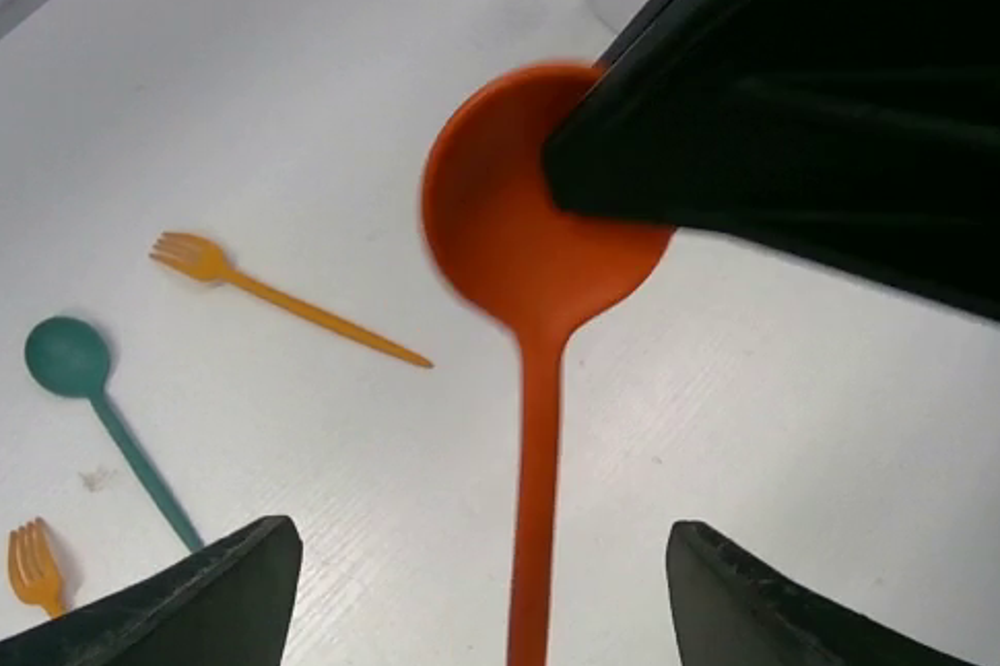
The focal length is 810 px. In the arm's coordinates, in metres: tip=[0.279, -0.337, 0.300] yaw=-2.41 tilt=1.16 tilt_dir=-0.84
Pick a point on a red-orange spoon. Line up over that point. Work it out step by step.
Red-orange spoon: pixel (528, 246)
Where the gripper would land: (489, 622)
Offset right in the picture ≈ 0.008 m
Offset up in the picture ≈ 0.040 m
Picture right, in the arm's axes = (cos(yaw), sin(yaw)) = (cos(-2.41), sin(-2.41)) = (-0.744, -0.668)
Picture up, in the arm's axes = (-sin(yaw), cos(yaw)) = (0.668, -0.744)
Move = offset right * picture right + offset up * picture up = 0.008 * (-0.744, -0.668) + 0.040 * (0.668, -0.744) = (0.021, -0.035) m
Target = tip + move = (0.279, -0.337) + (0.021, -0.035) = (0.300, -0.372) m
Distance to move = sqrt(0.021^2 + (-0.035)^2) = 0.041 m
Lined up already (within 0.02 m)? 0.041 >= 0.02, so no
